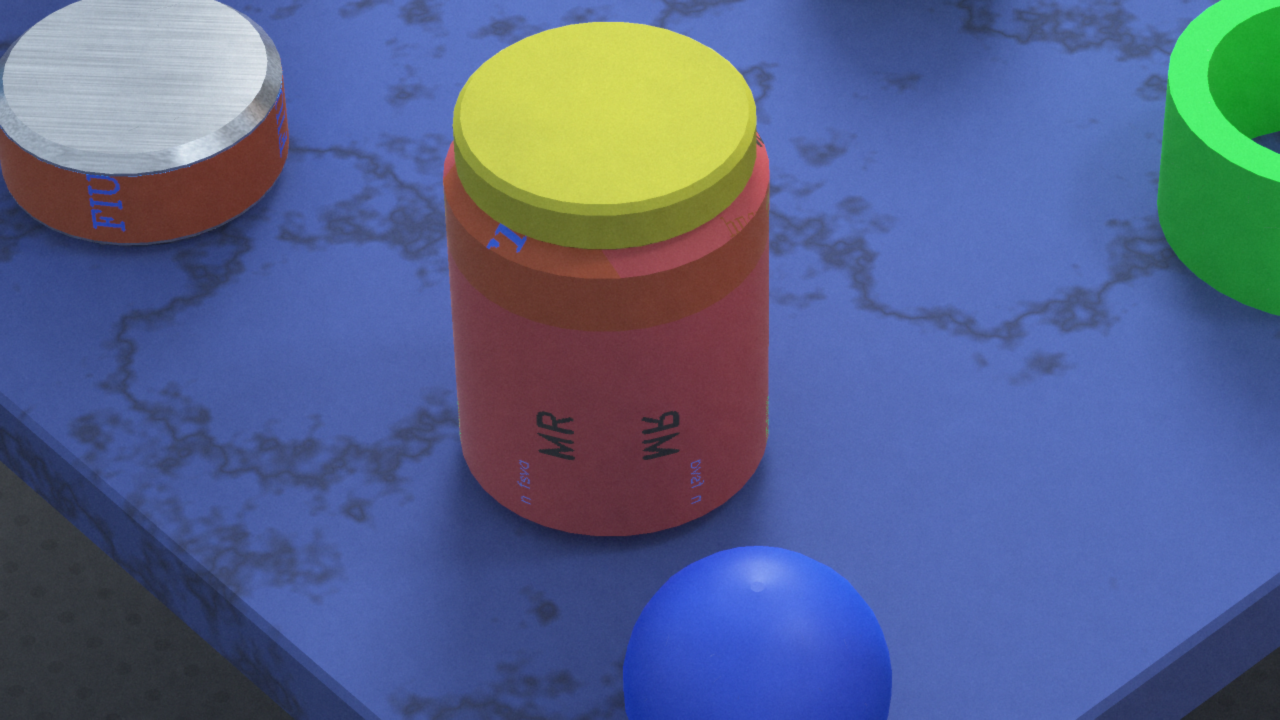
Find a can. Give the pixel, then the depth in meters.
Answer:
(141, 119), 1.190 meters

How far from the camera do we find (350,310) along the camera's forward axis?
1.180 metres

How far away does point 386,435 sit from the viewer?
3.746ft

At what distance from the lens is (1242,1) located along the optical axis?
120.0 cm

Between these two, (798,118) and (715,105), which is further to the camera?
(798,118)

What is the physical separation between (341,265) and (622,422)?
0.151m

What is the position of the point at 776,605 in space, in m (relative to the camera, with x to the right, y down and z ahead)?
(0.033, 0.059, 1.000)

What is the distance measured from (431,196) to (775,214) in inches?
3.99

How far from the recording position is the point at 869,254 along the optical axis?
1.194 m

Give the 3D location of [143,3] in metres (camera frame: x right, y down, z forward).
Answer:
(-0.147, -0.106, 1.230)

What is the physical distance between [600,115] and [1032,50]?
244 mm

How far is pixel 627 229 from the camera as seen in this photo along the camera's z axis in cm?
103.5

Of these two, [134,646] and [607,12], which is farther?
[134,646]

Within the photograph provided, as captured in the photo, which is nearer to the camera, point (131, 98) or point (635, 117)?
point (635, 117)

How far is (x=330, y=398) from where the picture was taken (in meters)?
1.153

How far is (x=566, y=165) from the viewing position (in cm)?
104.3

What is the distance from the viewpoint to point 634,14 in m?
1.278

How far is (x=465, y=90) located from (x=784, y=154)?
0.184 meters
